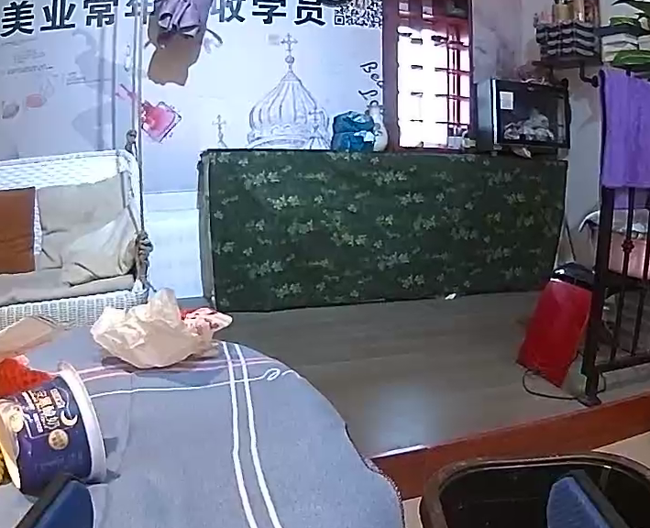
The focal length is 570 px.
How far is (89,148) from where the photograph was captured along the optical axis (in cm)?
257.0

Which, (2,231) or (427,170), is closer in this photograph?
(2,231)

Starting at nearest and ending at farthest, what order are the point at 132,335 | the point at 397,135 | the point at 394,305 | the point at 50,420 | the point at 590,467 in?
the point at 50,420 → the point at 590,467 → the point at 132,335 → the point at 394,305 → the point at 397,135

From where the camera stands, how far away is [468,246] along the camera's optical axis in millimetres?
2750

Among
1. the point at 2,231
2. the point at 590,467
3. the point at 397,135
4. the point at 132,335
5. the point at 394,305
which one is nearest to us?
the point at 590,467

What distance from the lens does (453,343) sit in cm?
208.6

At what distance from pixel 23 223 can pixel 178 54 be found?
123.3cm

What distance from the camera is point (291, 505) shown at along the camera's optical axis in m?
0.31

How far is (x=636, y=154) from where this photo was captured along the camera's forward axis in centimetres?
138.8

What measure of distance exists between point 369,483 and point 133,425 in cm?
20.2

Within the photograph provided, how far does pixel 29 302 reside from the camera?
57.59 inches

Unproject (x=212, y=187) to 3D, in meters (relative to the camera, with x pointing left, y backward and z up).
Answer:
(0.486, -2.409, 0.337)

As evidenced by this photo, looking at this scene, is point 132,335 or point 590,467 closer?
point 590,467

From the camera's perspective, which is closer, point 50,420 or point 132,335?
point 50,420

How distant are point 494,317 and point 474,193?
0.67m

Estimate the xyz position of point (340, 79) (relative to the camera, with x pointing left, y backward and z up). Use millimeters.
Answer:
(-82, -2897, 985)

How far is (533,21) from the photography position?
9.897 feet

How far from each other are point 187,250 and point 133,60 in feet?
3.32

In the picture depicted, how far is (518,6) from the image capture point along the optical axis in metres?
3.12

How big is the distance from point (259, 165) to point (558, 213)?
1.61 m

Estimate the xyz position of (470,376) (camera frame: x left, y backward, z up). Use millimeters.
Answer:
(-476, -1773, -360)

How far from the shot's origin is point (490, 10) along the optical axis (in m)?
3.06

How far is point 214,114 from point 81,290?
1.47 meters
